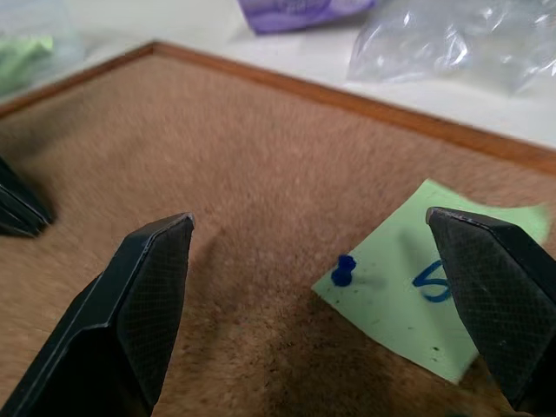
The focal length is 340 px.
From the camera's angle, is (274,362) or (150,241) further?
(274,362)

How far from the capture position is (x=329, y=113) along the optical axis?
0.207 metres

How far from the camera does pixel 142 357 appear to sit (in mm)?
64

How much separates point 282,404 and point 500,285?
6.4 cm

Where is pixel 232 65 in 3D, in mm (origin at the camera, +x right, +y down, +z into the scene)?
(-32, -106, 254)

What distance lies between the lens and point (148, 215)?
0.156 m

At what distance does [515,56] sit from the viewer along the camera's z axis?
21.4 cm

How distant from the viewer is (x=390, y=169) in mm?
166

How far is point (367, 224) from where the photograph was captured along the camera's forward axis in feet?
0.463

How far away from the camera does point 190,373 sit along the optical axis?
10.3 cm

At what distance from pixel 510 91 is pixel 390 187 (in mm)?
139

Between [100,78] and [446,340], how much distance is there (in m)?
0.301

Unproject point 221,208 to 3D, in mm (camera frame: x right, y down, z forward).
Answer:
(-24, 0, 156)

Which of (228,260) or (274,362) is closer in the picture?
(274,362)

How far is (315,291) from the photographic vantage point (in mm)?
119

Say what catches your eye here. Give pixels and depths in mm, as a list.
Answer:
- small light-green square paper note (417,300): 113 mm
- tiny blue pushpin (345,270): 123 mm

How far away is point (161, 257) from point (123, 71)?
264 millimetres

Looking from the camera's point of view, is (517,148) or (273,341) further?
(517,148)
